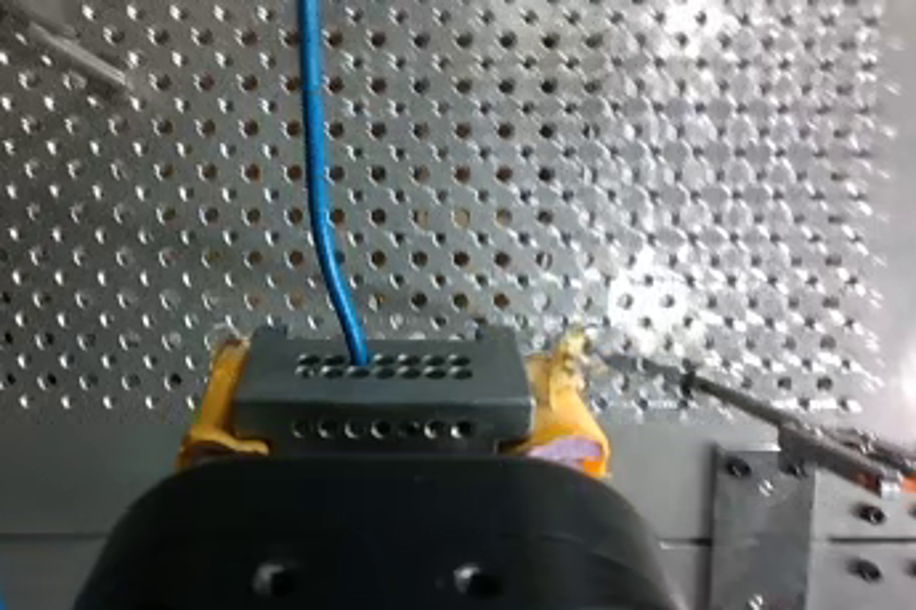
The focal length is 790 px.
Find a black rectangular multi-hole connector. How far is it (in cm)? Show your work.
Pixel: (439, 393)
Edges: (237, 389), (527, 389)
Size in pixels = 527 - 237 = 290 px
True size ≈ 4.1 cm
Depth = focal length · true size / size in pixels = 790 · 4.1 / 290 = 11.2 cm
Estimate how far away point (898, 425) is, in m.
0.397
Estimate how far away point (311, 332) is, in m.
0.386
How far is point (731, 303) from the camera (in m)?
0.388
